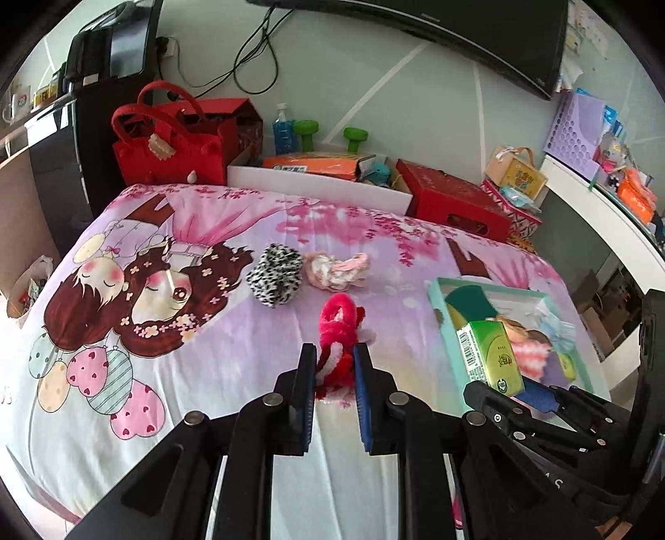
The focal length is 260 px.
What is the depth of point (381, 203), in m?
0.527
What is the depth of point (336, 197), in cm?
51.6
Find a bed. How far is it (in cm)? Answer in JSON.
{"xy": [233, 374], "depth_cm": 21.8}
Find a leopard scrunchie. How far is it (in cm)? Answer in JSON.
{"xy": [274, 274], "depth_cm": 25.7}
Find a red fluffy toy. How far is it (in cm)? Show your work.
Pixel: (339, 328)
Edges: (343, 401), (348, 295)
Apparent span = √((348 - 343)² + (401 - 295)²) = 106 px
True span ≈ 5.6 cm
Depth = focal length × true span / apparent span = 260 × 5.6 / 106 = 13.7 cm
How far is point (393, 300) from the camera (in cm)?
33.2
